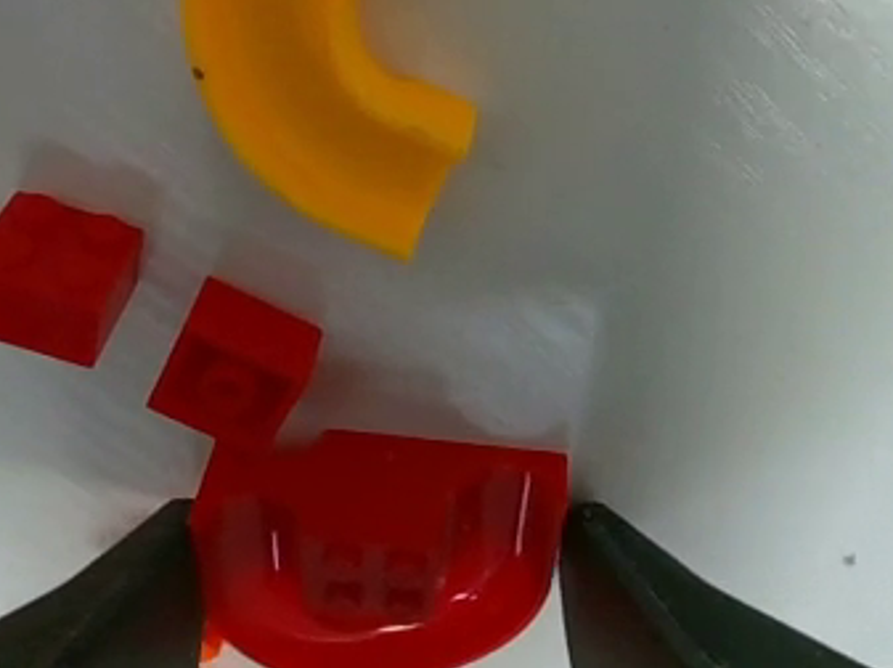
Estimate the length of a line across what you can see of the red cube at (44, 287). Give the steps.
Physical span ≈ 1.7 cm
Edge pixels: (27, 347), (69, 208)
Span in the image = √((69 - 27)² + (347 - 208)²) = 145 px
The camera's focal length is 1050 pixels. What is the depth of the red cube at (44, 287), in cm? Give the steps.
Distance = focal length × physical span / span in the image = 1050 × 1.7 / 145 = 12.3 cm
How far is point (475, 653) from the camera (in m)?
0.146
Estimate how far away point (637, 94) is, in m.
0.106
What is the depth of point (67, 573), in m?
0.173
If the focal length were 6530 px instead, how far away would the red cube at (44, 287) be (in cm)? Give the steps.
Distance = focal length × physical span / span in the image = 6530 × 1.7 / 145 = 76.6 cm
